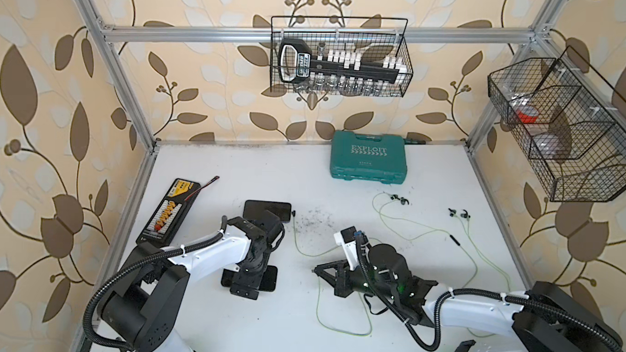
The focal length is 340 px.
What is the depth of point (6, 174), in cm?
65.7
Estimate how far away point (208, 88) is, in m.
1.092
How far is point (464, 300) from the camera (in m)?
0.561
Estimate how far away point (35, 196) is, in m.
0.731
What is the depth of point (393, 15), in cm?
90.6
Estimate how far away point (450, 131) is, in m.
1.236
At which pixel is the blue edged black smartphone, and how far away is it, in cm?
(279, 209), 106.9 cm
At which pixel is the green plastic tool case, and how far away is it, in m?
(354, 155), 1.141 m
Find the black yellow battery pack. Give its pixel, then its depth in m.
(160, 230), 0.958 m
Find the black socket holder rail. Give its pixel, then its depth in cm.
(295, 62), 86.0 cm
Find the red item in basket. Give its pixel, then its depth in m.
(526, 114), 0.824 m
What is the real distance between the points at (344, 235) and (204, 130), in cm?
71.0
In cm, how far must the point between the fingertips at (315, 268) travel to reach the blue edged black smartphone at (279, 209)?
28.6
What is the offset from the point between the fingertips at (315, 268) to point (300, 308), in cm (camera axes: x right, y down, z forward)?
-3.6, 11.2, 4.0
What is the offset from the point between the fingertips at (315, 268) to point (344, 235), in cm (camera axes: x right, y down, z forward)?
5.9, -9.2, -6.3
